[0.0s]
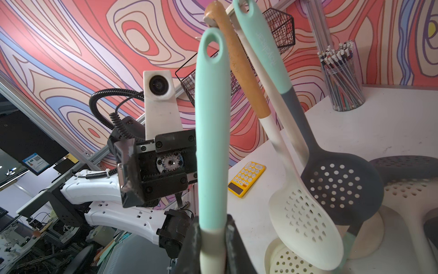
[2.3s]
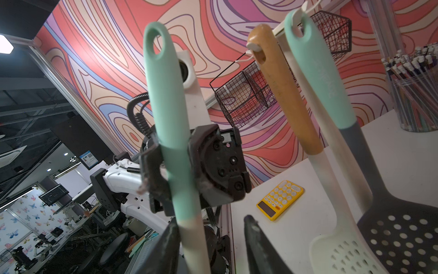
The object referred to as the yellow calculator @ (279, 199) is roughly 5.5 in long.
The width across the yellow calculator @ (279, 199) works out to 2.9 in.
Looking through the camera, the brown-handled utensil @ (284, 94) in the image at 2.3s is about 5.4 in away.
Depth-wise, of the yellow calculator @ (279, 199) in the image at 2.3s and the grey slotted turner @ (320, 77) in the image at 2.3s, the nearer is the grey slotted turner.
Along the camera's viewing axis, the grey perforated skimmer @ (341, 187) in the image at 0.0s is 9.3 in out.
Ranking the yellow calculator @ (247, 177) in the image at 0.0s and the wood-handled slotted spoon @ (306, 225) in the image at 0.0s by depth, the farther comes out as the yellow calculator.
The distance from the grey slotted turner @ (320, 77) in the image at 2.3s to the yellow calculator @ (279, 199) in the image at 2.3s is 18.0 in.
